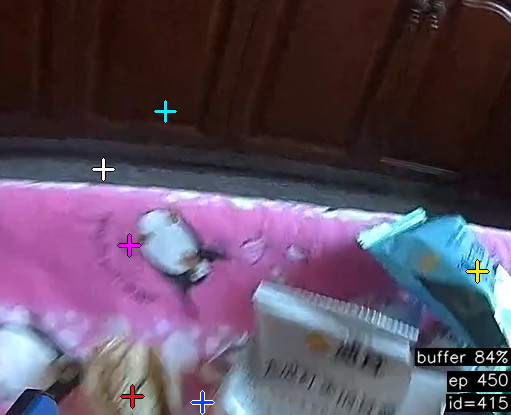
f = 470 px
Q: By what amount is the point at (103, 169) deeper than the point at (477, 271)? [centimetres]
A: 91.5 cm
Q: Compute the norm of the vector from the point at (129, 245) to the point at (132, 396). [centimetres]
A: 9.5 cm
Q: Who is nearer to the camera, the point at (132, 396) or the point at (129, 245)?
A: the point at (132, 396)
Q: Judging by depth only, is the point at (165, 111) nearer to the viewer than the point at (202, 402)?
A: no
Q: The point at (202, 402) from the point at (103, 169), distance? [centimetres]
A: 100.6 cm
